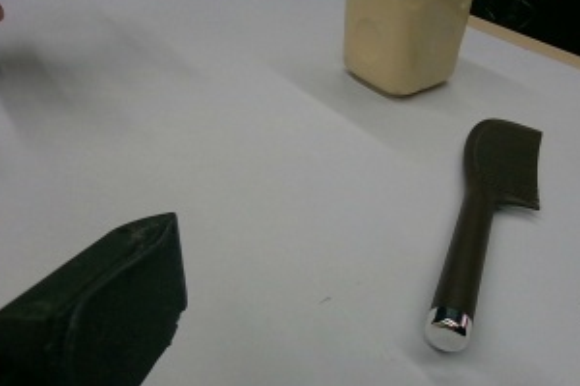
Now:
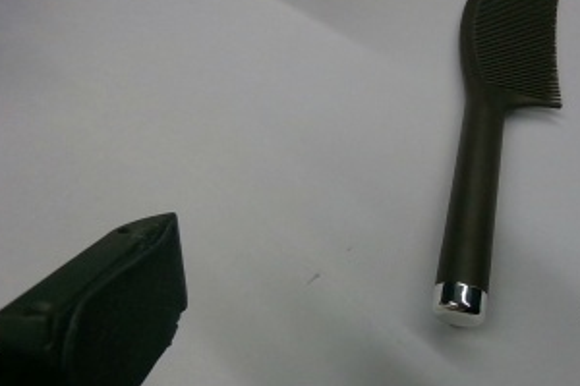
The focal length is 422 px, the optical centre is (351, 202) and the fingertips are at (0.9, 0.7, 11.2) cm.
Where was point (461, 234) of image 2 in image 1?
[454, 275]
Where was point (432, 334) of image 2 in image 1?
[421, 356]
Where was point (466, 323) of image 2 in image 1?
[452, 347]
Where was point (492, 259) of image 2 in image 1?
[477, 302]
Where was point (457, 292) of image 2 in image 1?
[448, 314]
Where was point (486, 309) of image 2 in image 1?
[470, 334]
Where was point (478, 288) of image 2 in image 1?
[466, 315]
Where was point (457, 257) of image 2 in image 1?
[450, 289]
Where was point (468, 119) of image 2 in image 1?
[467, 203]
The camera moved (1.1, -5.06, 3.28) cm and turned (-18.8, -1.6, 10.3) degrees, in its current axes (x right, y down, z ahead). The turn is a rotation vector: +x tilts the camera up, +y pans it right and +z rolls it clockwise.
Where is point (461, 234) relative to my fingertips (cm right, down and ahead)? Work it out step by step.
In image 1: (454, 275)
Lens distortion: small
Without the rotation = (454, 275) rotated by (18.8, 1.6, -10.3) degrees = (466, 115)
Disparity in y = 115 − 234 = -119 px
Pixels from centre = 115 − 202 = -87 px
Depth = (focal length × move down − pixels from centre × move ahead) ÷ disparity = (422 × (-5.06) − (-87) × 3.28) ÷ (-119) = (-2135.32 − (-285.36)) ÷ (-119) = -1849.96 ÷ (-119) = 15.5 cm
Right of the camera = (x − centre x) × depth ÷ focal length = (461 − 351) × 15.5 ÷ 422 = 4.0 cm
Down from the camera = (y − centre y) × depth ÷ focal length = (234 − 202) × 15.5 ÷ 422 = 1.2 cm
Offset = (right, down, depth) − fingertips = (4.0, 1.2, 15.5) − (0.9, 0.7, 11.2) = (3.1, 0.5, 4.3) cm
Would closing now pinch that exact spot? no
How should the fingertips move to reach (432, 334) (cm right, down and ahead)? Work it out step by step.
In image 1: (421, 356)
Lens distortion: small
Without the rotation = (421, 356) rotated by (18.8, 1.6, -10.3) degrees = (442, 197)
Disparity in y = 197 − 334 = -137 px
Pixels from centre = 197 − 202 = -5 px
Depth = (focal length × move down − pixels from centre × move ahead) ÷ disparity = (422 × (-5.06) − (-5) × 3.28) ÷ (-137) = (-2135.32 − (-16.4)) ÷ (-137) = -2118.92 ÷ (-137) = 15.5 cm
Right of the camera = (x − centre x) × depth ÷ focal length = (432 − 351) × 15.5 ÷ 422 = 3.0 cm
Down from the camera = (y − centre y) × depth ÷ focal length = (334 − 202) × 15.5 ÷ 422 = 4.8 cm
Offset = (right, down, depth) − fingertips = (3.0, 4.8, 15.5) − (0.9, 0.7, 11.2) = (2.1, 4.1, 4.3) cm
Would closing now pinch that exact spot? no
